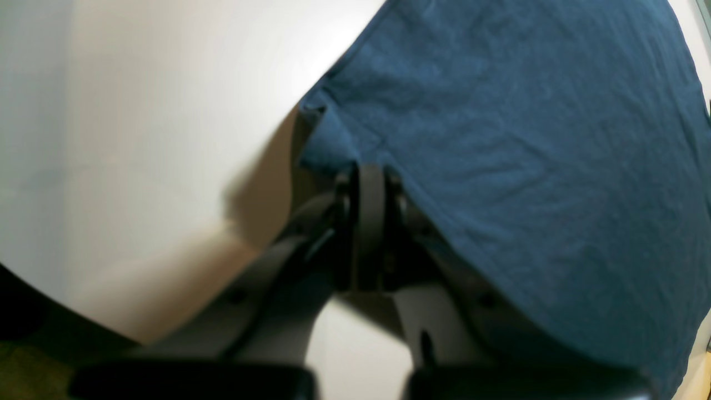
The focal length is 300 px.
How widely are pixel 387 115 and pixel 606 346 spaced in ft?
0.974

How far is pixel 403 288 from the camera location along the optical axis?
97mm

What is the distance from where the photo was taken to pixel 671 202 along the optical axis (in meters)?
0.331

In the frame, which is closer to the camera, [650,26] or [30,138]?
[30,138]

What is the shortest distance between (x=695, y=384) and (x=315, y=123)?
62.9 cm

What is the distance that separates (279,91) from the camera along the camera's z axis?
0.161 meters

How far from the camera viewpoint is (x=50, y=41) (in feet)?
0.398

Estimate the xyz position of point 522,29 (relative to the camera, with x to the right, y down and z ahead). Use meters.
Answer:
(0.122, -0.132, 0.226)

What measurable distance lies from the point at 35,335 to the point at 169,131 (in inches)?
4.00

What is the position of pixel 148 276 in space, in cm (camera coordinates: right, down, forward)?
(-10.0, 3.4, 14.0)

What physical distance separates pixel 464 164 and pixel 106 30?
20.1 cm

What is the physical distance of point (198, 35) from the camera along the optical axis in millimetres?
144

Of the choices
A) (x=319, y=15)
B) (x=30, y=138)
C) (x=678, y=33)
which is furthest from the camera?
(x=678, y=33)

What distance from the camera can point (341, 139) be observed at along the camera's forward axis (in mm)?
159

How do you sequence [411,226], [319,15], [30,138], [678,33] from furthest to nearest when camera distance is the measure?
[678,33]
[319,15]
[30,138]
[411,226]

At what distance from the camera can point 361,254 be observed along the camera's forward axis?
0.103m

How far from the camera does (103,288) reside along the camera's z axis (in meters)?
0.133

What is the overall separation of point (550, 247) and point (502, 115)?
11.3 cm

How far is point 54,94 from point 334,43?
131 millimetres

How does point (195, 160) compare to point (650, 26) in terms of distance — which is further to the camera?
point (650, 26)

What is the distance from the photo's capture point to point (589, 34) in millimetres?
259

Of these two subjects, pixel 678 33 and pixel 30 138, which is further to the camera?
pixel 678 33

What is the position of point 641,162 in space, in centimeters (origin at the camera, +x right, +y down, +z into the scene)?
(28.1, -4.1, 29.9)
